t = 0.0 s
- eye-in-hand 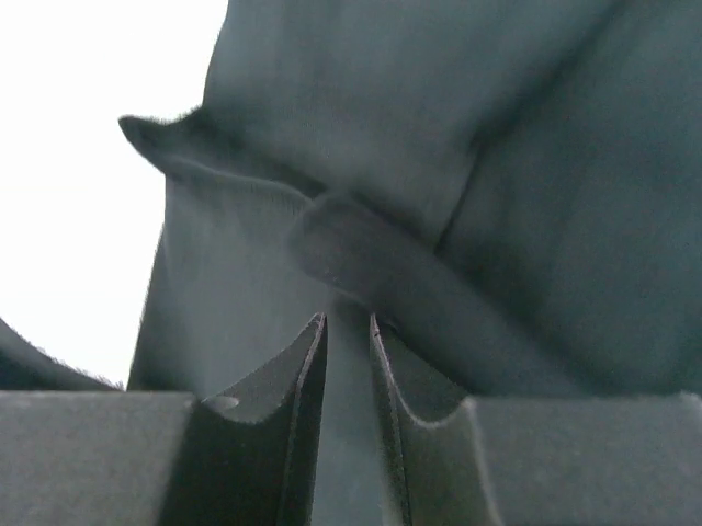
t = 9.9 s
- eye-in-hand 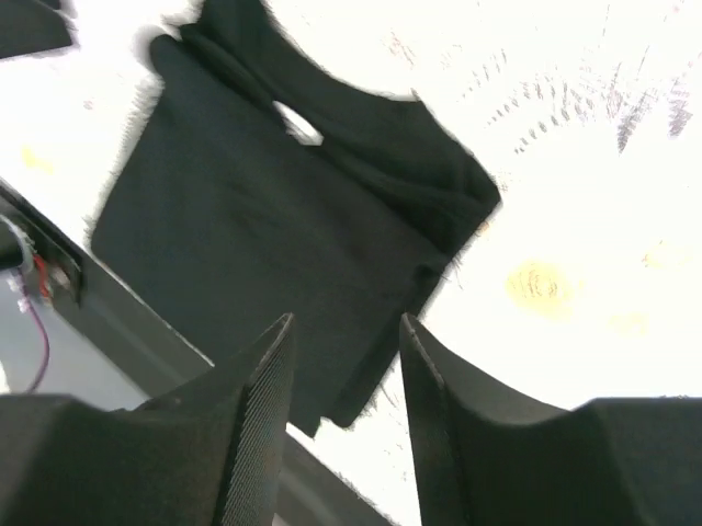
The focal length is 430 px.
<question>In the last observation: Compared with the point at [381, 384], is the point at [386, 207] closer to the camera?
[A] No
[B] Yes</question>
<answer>B</answer>
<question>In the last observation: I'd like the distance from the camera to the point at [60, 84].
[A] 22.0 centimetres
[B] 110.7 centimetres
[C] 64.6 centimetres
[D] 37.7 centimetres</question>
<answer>D</answer>
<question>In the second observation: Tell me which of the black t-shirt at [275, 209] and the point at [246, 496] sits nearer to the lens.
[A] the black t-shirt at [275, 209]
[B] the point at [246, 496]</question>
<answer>B</answer>
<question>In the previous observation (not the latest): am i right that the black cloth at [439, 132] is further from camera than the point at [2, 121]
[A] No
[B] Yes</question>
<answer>A</answer>
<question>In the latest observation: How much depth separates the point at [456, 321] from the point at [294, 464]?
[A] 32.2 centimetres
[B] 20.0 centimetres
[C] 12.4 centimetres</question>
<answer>C</answer>
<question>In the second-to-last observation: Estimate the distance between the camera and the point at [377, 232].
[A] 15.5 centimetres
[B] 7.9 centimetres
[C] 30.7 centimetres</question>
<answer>A</answer>
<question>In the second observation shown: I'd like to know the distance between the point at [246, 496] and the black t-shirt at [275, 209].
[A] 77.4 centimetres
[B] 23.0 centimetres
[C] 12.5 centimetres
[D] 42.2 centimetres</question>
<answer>B</answer>
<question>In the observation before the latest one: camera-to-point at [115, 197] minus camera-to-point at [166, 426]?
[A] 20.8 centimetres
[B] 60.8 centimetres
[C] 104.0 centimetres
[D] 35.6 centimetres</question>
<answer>A</answer>
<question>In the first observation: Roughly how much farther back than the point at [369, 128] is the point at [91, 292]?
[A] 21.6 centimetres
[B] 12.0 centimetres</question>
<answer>B</answer>
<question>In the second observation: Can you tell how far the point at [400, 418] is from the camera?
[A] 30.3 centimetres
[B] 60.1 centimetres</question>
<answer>A</answer>
